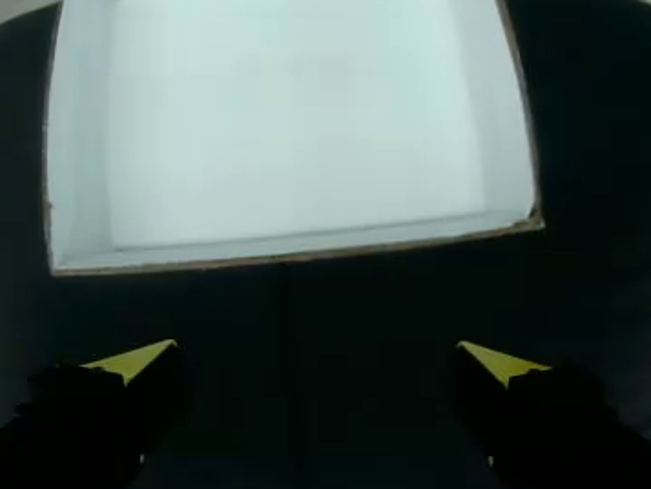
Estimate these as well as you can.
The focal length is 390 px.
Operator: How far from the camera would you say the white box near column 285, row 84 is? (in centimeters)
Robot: around 33.8 cm
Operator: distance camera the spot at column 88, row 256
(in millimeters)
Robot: around 290 mm
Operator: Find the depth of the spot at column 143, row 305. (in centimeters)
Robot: around 35.0 cm
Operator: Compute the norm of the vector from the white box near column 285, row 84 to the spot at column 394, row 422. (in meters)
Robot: around 0.354 m
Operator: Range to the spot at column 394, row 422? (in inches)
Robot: around 14.5 in
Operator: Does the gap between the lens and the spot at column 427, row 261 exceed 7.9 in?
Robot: yes
